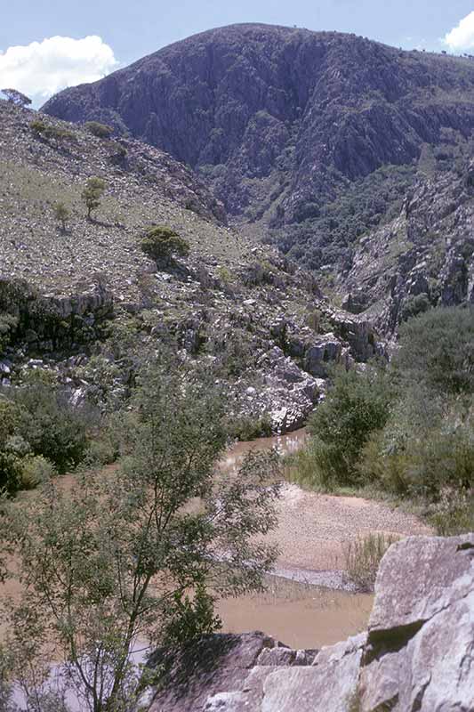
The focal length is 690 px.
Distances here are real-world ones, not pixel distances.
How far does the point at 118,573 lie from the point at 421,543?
9.35ft

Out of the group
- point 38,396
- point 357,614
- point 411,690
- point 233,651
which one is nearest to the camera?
point 411,690

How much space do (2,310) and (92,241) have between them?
304 inches

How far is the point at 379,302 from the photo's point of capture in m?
51.5

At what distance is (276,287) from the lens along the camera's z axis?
100 ft

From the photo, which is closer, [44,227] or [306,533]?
[306,533]

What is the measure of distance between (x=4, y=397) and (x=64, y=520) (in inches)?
445

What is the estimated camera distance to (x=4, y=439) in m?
14.5

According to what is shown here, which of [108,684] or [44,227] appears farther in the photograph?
[44,227]

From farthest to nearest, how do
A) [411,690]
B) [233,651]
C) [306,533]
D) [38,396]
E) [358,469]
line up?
[38,396] → [358,469] → [306,533] → [233,651] → [411,690]

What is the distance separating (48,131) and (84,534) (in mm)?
38083

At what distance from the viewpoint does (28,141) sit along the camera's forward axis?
3791cm

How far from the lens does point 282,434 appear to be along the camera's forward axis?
68.3 feet

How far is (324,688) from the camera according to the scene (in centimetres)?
431

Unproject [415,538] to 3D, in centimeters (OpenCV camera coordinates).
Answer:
(127, 129, 486)

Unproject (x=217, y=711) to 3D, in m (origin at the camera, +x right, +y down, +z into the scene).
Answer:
(-0.14, 2.63, 5.08)

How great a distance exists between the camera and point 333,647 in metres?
4.95

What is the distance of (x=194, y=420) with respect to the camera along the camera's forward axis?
6.52 metres

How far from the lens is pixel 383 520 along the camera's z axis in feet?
37.5

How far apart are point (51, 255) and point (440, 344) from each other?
1374cm

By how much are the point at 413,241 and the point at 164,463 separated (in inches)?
2087

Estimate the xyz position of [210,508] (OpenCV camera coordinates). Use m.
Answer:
(-0.26, 1.49, 6.69)

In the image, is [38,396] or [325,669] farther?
[38,396]
